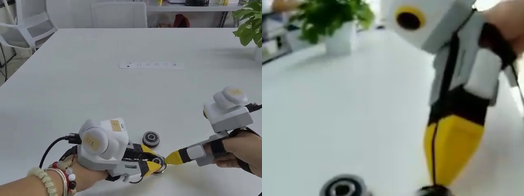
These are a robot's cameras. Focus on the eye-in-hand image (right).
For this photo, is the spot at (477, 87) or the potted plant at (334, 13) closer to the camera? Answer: The spot at (477, 87) sits closer.
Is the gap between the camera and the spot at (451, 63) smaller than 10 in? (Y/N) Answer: Y
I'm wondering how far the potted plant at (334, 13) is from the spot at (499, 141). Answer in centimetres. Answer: ~70.5 cm
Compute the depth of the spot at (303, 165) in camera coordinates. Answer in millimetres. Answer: 196 mm or so.
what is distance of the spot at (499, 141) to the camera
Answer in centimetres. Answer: 19.1 cm, roughly.
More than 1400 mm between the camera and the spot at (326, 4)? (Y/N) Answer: N
